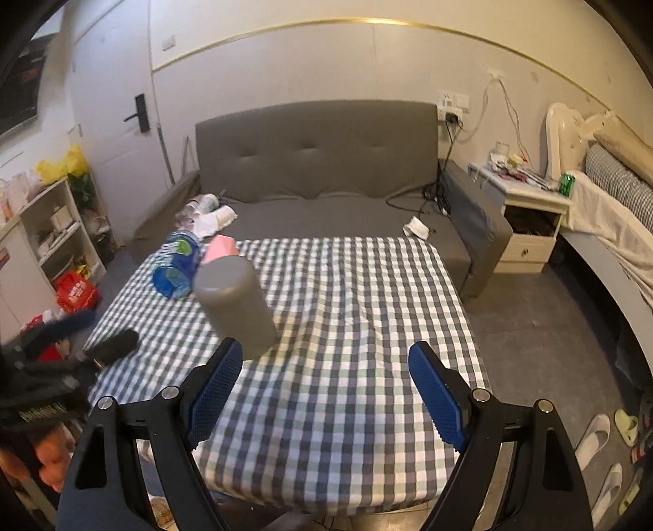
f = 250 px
Q1. Which one is closer up, the grey sofa at [327, 172] or the surface at [256, 356]?
A1. The surface at [256, 356]

Q2. So how far away from us is the surface at [363, 328] in this picture? Roughly is fine.
A2. 29 centimeters

Q3. Check whether the bedside cabinet at [531, 221] lies at a greater depth than the surface at [438, 310].
A3. Yes

